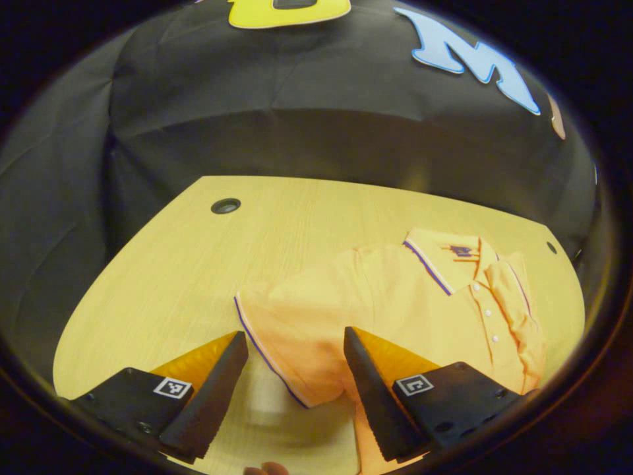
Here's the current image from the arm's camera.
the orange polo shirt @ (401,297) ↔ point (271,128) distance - 45.5 centimetres
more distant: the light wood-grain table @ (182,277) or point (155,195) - Point (155,195)
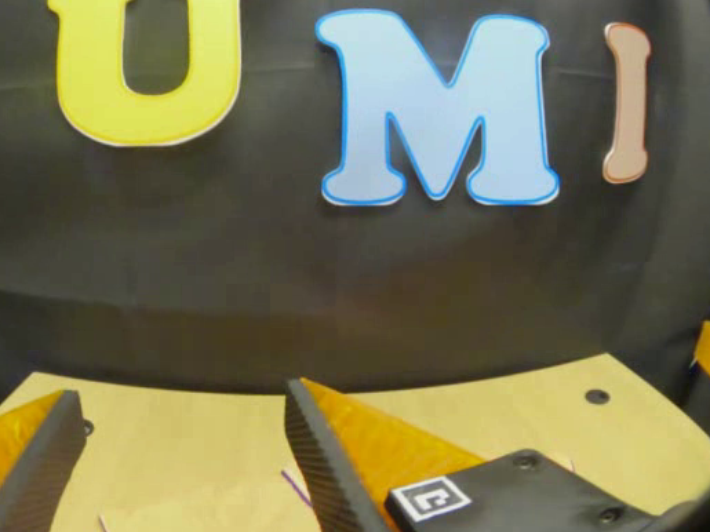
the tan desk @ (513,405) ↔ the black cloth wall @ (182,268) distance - 62.1 centimetres
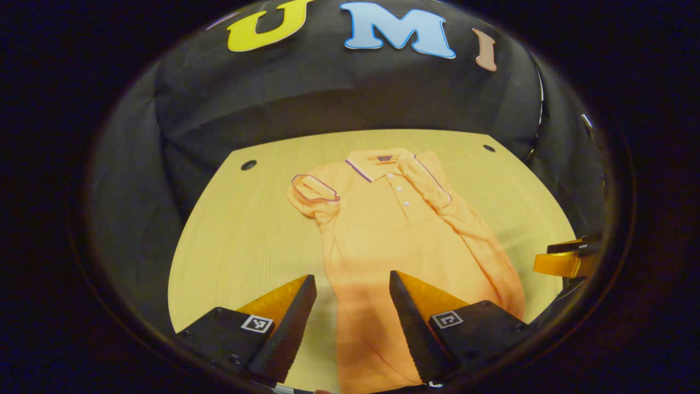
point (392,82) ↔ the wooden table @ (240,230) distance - 64.0 centimetres
